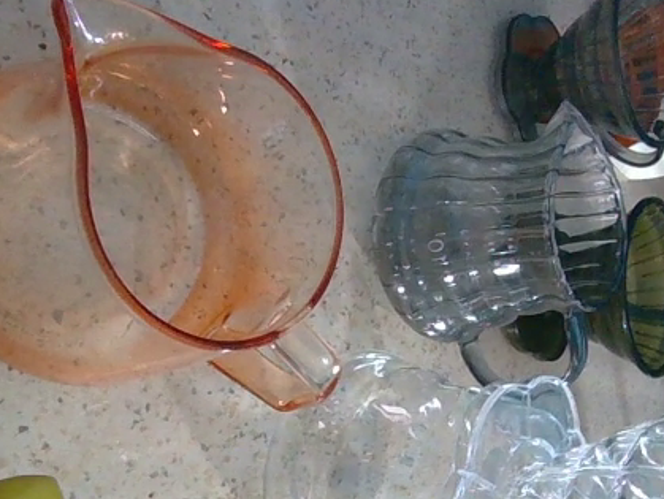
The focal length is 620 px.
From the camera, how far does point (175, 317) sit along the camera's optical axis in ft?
0.762

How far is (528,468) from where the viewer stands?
202 mm

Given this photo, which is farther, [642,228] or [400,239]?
[642,228]

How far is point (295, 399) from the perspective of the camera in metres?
0.196

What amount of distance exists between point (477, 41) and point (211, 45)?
272mm

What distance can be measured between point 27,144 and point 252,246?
0.079 metres

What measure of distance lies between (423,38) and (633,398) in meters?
0.370

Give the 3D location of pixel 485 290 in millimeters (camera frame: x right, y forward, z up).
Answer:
(68, 270, -18)

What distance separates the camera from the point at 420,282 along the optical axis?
282mm

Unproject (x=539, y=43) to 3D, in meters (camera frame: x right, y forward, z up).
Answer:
(0.136, 0.403, 0.134)

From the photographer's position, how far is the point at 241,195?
0.234 m

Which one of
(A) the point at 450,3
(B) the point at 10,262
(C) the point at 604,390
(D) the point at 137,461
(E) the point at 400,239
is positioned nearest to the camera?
(B) the point at 10,262

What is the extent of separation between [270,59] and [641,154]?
0.253 m

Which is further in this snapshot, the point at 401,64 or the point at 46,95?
the point at 401,64

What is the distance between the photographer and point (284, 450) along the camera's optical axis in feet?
0.848

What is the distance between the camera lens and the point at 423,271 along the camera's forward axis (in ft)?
0.916

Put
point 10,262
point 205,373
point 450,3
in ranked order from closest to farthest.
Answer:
point 10,262 < point 205,373 < point 450,3

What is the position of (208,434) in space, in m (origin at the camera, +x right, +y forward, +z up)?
(-0.048, 0.239, -0.073)

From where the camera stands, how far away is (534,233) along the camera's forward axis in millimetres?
248

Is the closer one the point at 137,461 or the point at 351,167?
the point at 137,461

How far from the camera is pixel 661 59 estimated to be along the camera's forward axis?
0.388 m

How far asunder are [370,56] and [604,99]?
0.446 ft

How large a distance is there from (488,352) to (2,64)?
29.0 centimetres
